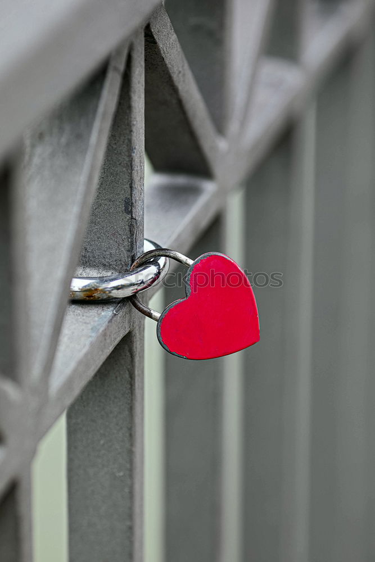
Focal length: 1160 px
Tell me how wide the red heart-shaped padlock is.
It's about 0.038 m across.

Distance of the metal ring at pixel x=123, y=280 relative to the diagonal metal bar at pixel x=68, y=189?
My estimate is 0.061 m.

